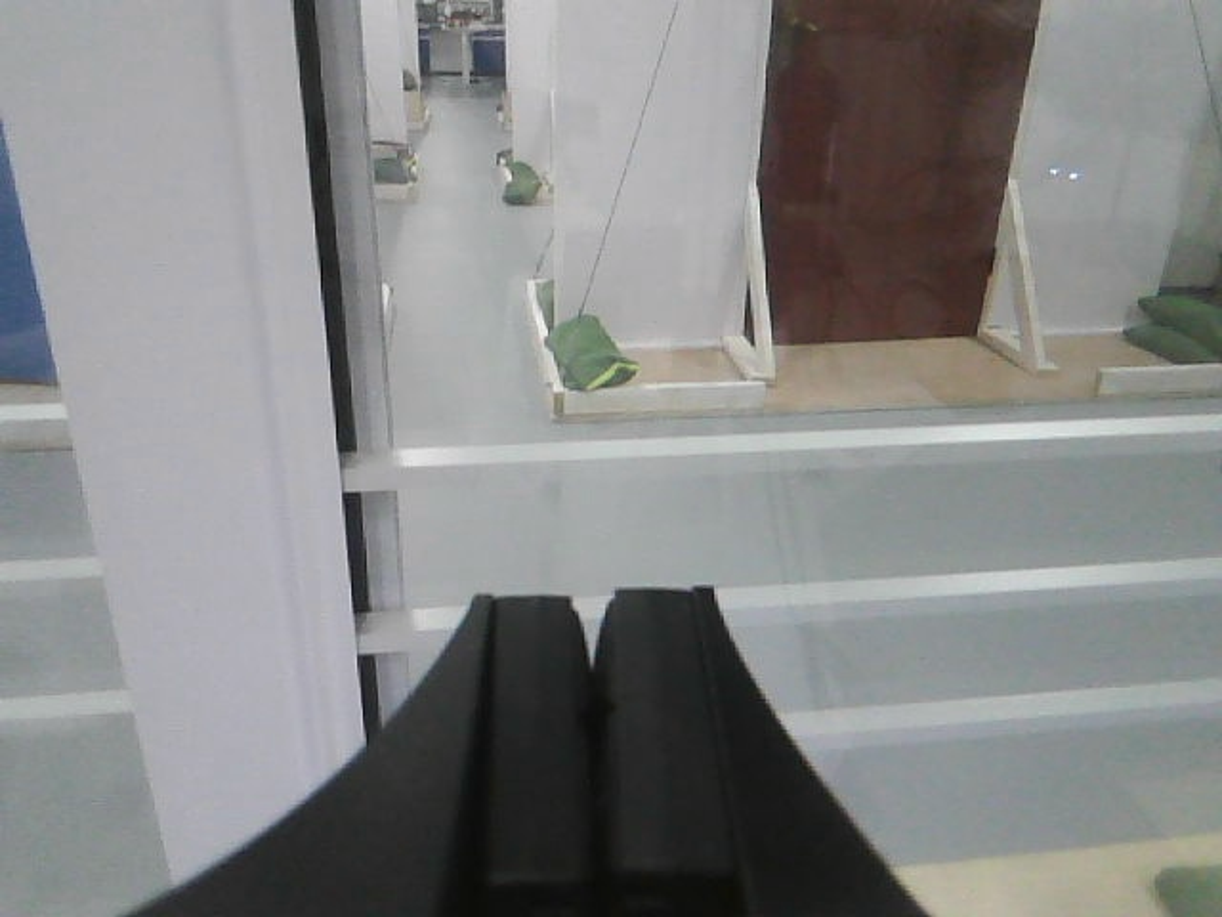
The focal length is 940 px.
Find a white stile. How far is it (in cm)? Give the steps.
Location: (193, 480)
Edge pixels: (73, 442), (333, 414)
Span in the image = √((333 − 73)² + (442 − 414)²) = 262 px
Actual span ≈ 7.9 cm
Distance = focal length × actual span ÷ span in the image = 940 × 7.9 ÷ 262 = 28.3 cm
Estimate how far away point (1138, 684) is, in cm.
40.2
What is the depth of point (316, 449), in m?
0.305
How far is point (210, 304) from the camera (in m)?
0.283
